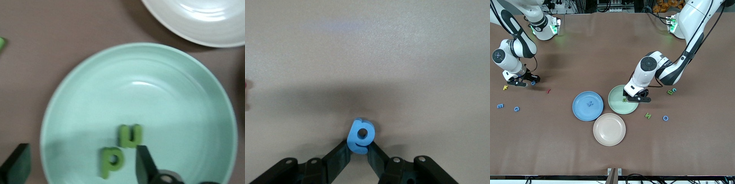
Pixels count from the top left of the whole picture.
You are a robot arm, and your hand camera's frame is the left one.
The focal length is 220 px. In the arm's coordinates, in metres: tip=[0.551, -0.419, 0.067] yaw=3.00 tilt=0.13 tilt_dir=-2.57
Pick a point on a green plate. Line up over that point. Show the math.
Green plate: at (179, 79)
Spot straight below the gripper: (81, 134)
Gap right in the image ≈ 0.107 m
Gap up in the image ≈ 0.056 m
Image right, in the arm's axes = (cos(yaw), sin(yaw)) = (cos(3.00), sin(3.00)) = (-0.990, 0.141)
Image up, in the arm's axes = (-sin(yaw), cos(yaw)) = (-0.141, -0.990)
Move = gap right * image right + gap up * image up = 0.107 * (-0.990, 0.141) + 0.056 * (-0.141, -0.990) = (-0.114, -0.040) m
Goal = tip + move = (0.551, -0.419) + (-0.114, -0.040) = (0.437, -0.459) m
Distance to move = sqrt((-0.114)^2 + (-0.040)^2) = 0.121 m
Already lined up (within 0.02 m)? 0.121 >= 0.02, so no
